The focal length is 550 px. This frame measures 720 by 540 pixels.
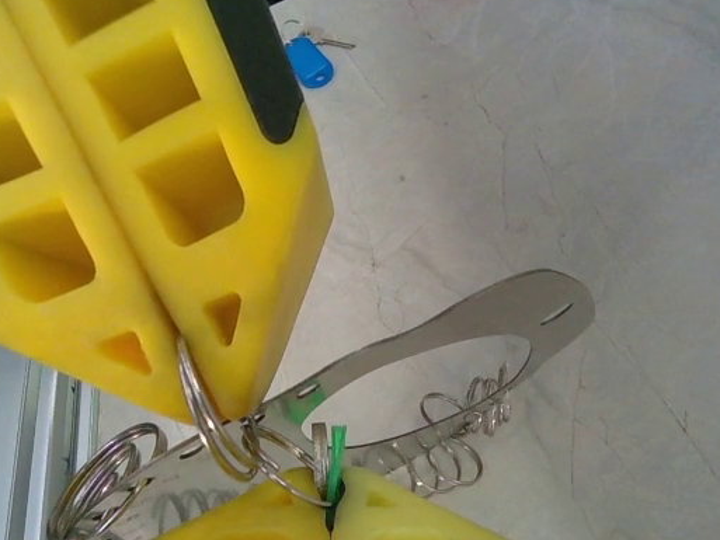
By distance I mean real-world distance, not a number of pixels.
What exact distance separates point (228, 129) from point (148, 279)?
0.065 ft

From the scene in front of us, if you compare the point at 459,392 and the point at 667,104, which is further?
the point at 667,104

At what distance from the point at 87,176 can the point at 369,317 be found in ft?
0.693

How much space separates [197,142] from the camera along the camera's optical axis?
6.0cm

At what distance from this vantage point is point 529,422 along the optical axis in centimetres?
23.0

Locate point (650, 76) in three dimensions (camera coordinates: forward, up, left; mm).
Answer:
(308, 103, -154)

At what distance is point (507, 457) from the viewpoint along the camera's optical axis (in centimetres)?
22.4

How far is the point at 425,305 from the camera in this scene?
0.263 meters

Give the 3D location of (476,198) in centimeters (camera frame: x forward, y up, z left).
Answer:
(28.8, 3.6, -5.9)

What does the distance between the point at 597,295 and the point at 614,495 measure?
3.36 inches

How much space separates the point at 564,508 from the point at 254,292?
0.195 metres

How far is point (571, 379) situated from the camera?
0.236 metres

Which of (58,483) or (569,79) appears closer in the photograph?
(58,483)

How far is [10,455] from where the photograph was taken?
0.260 metres

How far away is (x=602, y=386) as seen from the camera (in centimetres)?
23.3

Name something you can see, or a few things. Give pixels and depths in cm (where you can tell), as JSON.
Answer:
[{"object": "green key", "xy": [337, 450]}, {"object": "keyring", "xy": [454, 333]}, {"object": "blue key", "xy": [309, 62], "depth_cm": 35.1}]

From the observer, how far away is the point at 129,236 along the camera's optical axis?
61 mm

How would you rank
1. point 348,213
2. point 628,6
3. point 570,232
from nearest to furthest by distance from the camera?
point 570,232
point 348,213
point 628,6
